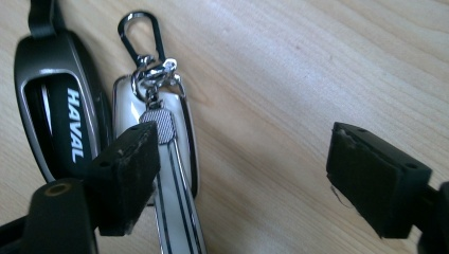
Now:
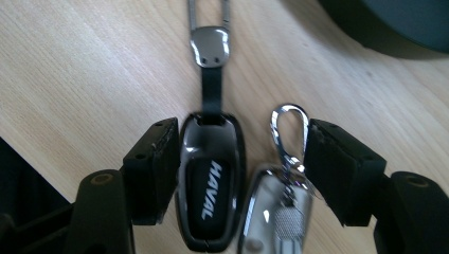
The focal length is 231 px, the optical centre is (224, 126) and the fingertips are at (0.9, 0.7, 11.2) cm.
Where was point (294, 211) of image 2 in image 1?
[161, 111]
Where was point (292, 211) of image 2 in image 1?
[158, 112]
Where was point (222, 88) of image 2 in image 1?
[50, 6]
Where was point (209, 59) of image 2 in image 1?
out of view
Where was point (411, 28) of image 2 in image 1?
out of view
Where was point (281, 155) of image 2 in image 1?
[134, 58]
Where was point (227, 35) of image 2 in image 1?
out of view
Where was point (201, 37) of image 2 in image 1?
out of view
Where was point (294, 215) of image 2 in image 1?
[162, 116]
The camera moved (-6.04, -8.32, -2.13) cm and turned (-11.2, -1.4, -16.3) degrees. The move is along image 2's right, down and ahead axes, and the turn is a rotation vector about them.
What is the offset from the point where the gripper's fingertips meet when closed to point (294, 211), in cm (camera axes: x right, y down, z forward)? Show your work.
In image 1: (161, 111)
Lens distortion: small
With the camera's turn undone = (161, 111) rotated by (11.2, 1.4, 16.3) degrees = (178, 48)
Parallax in y = 48 - 211 = -163 px
Pixels from centre = 48 - 126 = -78 px
Depth = (focal length * move down - pixels from centre * move ahead) / parallax = (231 * (-8.32) - (-78) * (-2.13)) / (-163) = (-1921.92 - 166.14) / (-163) = -2088.06 / (-163) = 12.8 cm
Right of the camera = (x - centre x) * depth / focal length = (294 - 224) * 12.8 / 231 = 3.9 cm
Down from the camera = (y - centre y) * depth / focal length = (211 - 126) * 12.8 / 231 = 4.7 cm
Offset = (right, down, depth) - fingertips = (3.9, 4.7, 12.8) - (0.9, 0.7, 11.2) = (3.0, 4.0, 1.6) cm
Between the fingers? no
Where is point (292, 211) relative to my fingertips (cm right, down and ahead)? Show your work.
In image 1: (158, 112)
Lens distortion: small
With the camera's turn undone = (158, 112) rotated by (11.2, 1.4, 16.3) degrees = (175, 48)
Parallax in y = 48 - 211 = -163 px
Pixels from centre = 48 - 126 = -78 px
Depth = (focal length * move down - pixels from centre * move ahead) / parallax = (231 * (-8.32) - (-78) * (-2.13)) / (-163) = (-1921.92 - 166.14) / (-163) = -2088.06 / (-163) = 12.8 cm
Right of the camera = (x - centre x) * depth / focal length = (292 - 224) * 12.8 / 231 = 3.8 cm
Down from the camera = (y - centre y) * depth / focal length = (211 - 126) * 12.8 / 231 = 4.7 cm
Offset = (right, down, depth) - fingertips = (3.8, 4.7, 12.8) - (0.9, 0.7, 11.2) = (2.9, 4.0, 1.6) cm
Between the fingers? no
